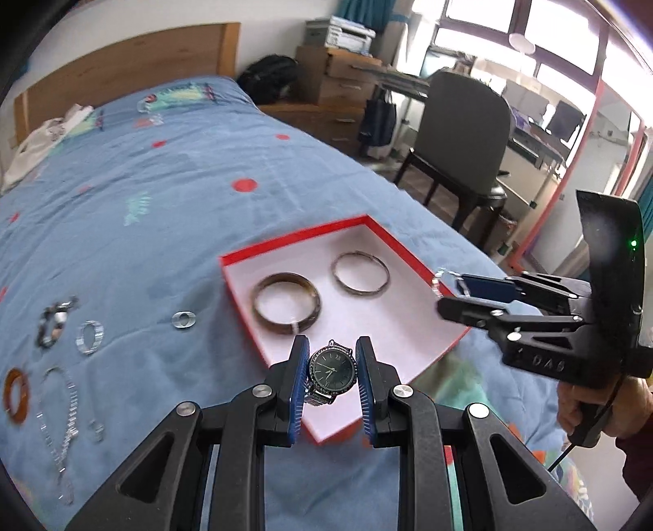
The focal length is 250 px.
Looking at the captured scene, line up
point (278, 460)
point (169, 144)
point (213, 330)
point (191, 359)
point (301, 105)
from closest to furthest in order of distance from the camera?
point (278, 460), point (191, 359), point (213, 330), point (169, 144), point (301, 105)

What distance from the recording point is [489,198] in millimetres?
888

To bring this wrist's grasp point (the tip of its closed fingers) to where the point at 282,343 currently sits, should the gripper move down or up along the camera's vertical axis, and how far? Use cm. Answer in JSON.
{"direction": "down", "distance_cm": 2.8}

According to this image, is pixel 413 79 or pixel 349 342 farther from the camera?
pixel 413 79

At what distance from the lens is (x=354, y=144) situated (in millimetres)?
1743

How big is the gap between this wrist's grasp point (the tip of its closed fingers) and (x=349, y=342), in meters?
0.122

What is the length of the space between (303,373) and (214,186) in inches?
15.86

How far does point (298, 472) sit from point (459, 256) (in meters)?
0.377

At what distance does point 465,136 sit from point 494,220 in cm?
56.9

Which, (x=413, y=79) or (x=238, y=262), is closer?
(x=238, y=262)

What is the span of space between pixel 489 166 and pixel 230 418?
1031 mm

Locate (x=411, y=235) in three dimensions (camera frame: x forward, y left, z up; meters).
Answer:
(0.381, -0.127, 0.068)

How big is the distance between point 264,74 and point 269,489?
169.8 centimetres

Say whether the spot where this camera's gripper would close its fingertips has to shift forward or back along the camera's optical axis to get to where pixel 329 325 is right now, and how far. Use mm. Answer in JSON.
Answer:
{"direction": "forward", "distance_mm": 126}

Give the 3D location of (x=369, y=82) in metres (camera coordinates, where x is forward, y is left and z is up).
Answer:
(1.327, -0.263, 1.345)

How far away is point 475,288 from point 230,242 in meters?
0.282

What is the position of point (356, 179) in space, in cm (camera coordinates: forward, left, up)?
(48.3, -5.1, 20.0)

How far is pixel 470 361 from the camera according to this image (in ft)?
0.805

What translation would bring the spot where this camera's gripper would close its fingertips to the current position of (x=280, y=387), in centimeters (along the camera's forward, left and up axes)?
(-5.1, 1.7, -0.3)

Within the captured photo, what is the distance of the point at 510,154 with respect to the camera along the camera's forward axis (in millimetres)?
1075

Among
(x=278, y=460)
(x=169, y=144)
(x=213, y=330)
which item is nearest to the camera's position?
(x=278, y=460)

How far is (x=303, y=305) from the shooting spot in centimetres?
26.6

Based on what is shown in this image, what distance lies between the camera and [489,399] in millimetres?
217

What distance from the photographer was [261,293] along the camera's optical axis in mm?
266

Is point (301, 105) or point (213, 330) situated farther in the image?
point (301, 105)

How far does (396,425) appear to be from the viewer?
6.5 cm

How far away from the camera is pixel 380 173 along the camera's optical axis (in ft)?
5.671
